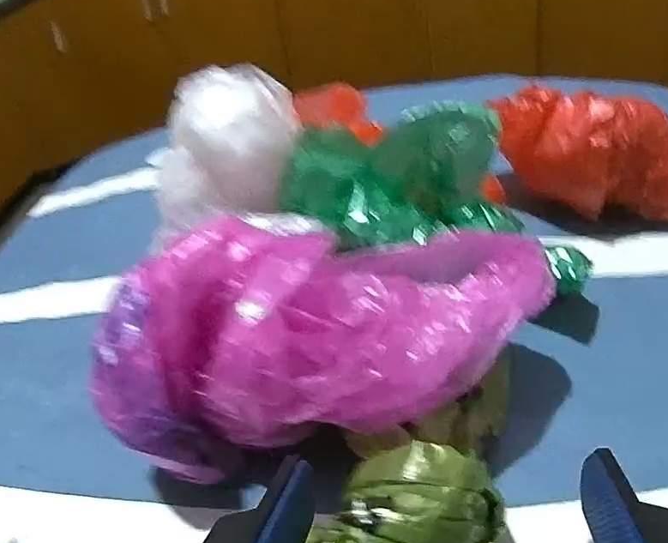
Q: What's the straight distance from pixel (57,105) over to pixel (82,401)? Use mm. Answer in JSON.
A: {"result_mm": 1852}
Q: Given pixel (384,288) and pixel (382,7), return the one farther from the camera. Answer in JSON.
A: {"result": "pixel (382,7)"}
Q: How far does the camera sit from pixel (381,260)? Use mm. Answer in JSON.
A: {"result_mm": 147}
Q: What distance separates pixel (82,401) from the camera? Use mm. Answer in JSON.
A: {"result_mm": 208}
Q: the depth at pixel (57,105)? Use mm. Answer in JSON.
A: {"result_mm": 1672}
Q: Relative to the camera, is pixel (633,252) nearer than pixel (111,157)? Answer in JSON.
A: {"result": true}
